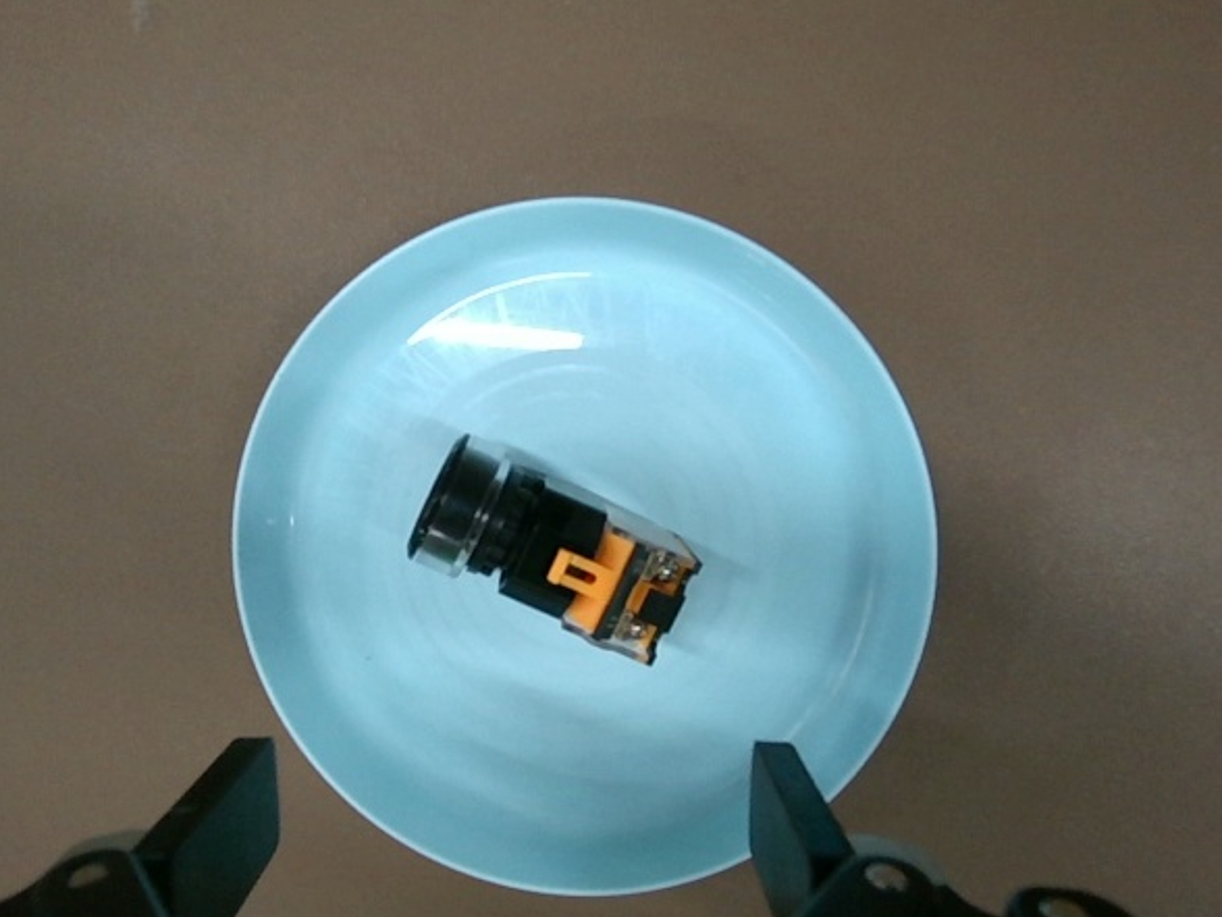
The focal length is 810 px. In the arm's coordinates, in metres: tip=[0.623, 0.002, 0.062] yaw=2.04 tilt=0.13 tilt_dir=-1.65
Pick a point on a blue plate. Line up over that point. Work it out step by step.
Blue plate: pixel (624, 342)
Where the gripper would land: (553, 695)
Offset right in the image: about 0.022 m
Offset up in the image: about 0.098 m
Image right, in the arm's axes = (cos(yaw), sin(yaw)) = (cos(2.04), sin(2.04)) = (-0.452, 0.892)
Image up, in the arm's axes = (-sin(yaw), cos(yaw)) = (-0.892, -0.452)
Move = offset right * image right + offset up * image up = 0.022 * (-0.452, 0.892) + 0.098 * (-0.892, -0.452) = (-0.097, -0.025) m
Target = tip + move = (0.623, 0.002) + (-0.097, -0.025) = (0.526, -0.023) m
Length of the move = sqrt((-0.097)^2 + (-0.025)^2) = 0.100 m
Lined up to begin with (within 0.02 m)? 0.100 >= 0.02, so no
